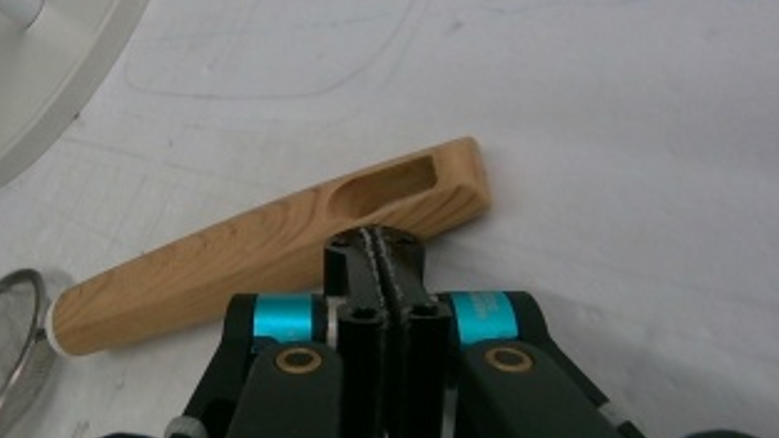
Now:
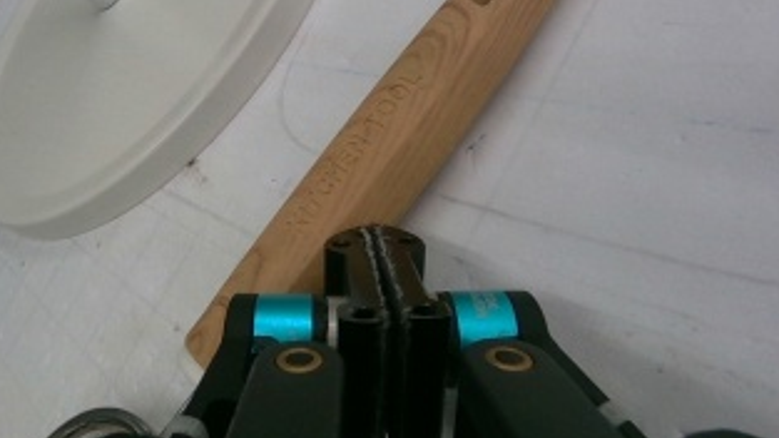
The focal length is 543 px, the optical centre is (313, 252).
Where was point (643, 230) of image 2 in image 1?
[268, 86]
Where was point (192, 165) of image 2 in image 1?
[77, 117]
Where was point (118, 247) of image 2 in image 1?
[33, 180]
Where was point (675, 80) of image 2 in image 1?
[293, 8]
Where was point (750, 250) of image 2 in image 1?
[303, 83]
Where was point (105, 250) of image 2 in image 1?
[26, 184]
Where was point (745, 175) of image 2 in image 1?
[307, 48]
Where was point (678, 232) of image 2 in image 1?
[280, 83]
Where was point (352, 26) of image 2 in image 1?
[167, 11]
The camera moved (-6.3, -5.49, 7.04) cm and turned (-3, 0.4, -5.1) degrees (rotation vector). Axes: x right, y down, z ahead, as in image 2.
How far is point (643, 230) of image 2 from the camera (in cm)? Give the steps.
Match in image 1: (268, 86)
Lens distortion: small
With the camera's turn undone = (268, 86) rotated by (3, -0.4, 5.1) degrees = (280, 51)
Shift in x = 280 - 643 = -363 px
Pixels from centre = 280 - 313 = -33 px
Depth = (focal length * move right - pixels from centre * move ahead) / shift = (543 * (-6.3) - (-33) * 7.04) / (-363) = (-3420.9 - (-232.32)) / (-363) = -3188.58 / (-363) = 8.8 cm
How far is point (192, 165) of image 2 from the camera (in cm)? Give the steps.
Match in image 1: (77, 117)
Lens distortion: small
With the camera's turn undone = (77, 117) rotated by (3, -0.4, 5.1) degrees = (83, 65)
Shift in x = 83 - 192 = -109 px
Pixels from centre = 83 - 313 = -230 px
Depth = (focal length * move right - pixels from centre * move ahead) / shift = (543 * (-6.3) - (-230) * 7.04) / (-109) = (-3420.9 - (-1619.2)) / (-109) = -1801.7 / (-109) = 16.5 cm
